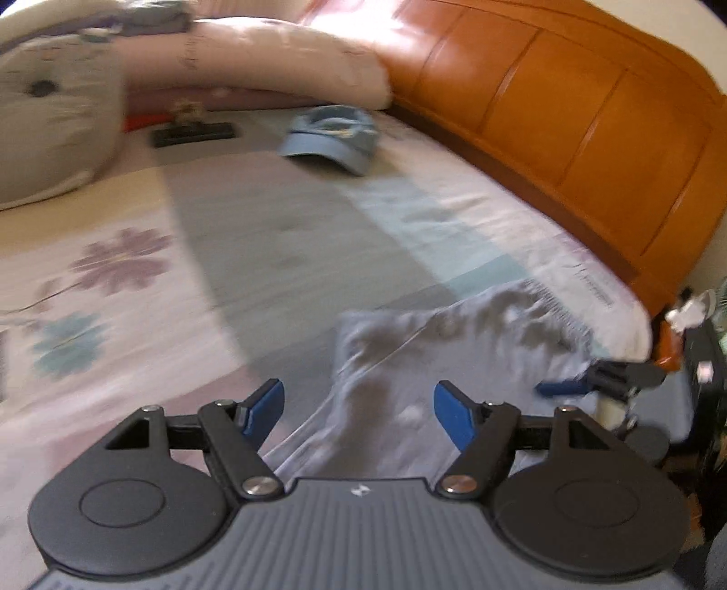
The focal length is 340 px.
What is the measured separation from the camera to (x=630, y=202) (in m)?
0.539

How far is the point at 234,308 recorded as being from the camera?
10.83 inches

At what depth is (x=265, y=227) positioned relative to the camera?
365 mm

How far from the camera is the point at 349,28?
99.0 centimetres

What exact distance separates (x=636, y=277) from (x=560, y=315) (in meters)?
0.425

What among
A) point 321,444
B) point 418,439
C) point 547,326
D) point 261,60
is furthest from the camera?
point 261,60

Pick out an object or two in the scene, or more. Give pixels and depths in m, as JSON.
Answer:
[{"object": "wooden headboard", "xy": [567, 135], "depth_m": 0.607}, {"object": "shorts", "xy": [409, 363], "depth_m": 0.275}, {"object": "blue cap", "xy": [331, 135], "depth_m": 0.531}]

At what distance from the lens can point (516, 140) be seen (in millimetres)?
708

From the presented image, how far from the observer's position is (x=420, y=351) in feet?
0.946

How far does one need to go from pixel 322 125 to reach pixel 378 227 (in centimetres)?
28.0

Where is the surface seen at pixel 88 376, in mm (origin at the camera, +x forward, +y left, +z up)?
(189, 202, -52)

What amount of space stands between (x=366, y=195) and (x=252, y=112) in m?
0.402

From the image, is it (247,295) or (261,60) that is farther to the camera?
(261,60)

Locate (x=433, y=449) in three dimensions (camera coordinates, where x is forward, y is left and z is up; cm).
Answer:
(23.1, -5.4, -10.6)

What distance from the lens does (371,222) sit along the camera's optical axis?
436mm

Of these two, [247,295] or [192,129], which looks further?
[192,129]

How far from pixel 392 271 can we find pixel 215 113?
1.839ft

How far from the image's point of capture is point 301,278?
0.324 m
